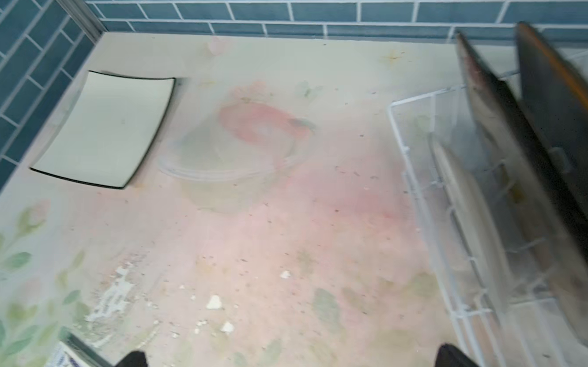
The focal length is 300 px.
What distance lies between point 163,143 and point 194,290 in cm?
25.5

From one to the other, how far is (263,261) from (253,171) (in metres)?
0.133

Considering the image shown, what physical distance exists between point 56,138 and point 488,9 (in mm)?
788

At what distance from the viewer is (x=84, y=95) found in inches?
24.23

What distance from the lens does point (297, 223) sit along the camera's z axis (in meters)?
0.418

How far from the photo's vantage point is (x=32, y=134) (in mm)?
632

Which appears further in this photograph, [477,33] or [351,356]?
[477,33]

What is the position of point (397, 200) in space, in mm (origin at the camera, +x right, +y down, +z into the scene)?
(139, 23, 407)

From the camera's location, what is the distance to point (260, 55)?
573 mm

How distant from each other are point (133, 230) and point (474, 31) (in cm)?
62.8

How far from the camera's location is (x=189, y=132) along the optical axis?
525mm

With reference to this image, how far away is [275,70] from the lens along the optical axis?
549 mm

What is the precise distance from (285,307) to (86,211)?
37.2 cm

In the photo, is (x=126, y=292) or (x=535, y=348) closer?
(x=535, y=348)

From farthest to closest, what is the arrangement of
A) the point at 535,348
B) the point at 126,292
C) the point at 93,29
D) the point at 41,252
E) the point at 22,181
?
the point at 93,29
the point at 22,181
the point at 41,252
the point at 126,292
the point at 535,348

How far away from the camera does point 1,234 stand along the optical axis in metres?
0.502

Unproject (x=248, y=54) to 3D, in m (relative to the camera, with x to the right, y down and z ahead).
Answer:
(-0.087, -0.232, 0.580)

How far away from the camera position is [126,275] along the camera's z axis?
430 mm

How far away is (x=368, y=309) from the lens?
35.6 centimetres

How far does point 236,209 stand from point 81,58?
600mm

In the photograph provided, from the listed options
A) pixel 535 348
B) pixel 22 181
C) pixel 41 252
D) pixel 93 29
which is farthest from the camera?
pixel 93 29

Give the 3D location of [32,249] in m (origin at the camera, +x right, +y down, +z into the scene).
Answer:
(-0.430, 0.103, 0.478)

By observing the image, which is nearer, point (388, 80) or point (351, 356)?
point (351, 356)
